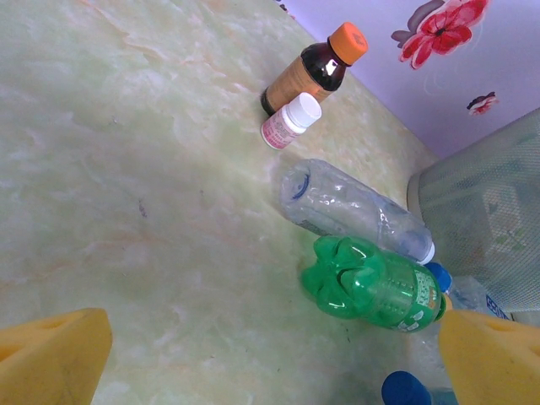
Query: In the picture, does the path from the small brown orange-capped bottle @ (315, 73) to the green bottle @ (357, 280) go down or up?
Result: down
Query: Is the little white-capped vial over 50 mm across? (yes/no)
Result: No.
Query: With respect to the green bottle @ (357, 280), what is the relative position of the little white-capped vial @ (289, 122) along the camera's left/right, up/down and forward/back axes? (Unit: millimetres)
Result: left by 42, up by 118, forward by 53
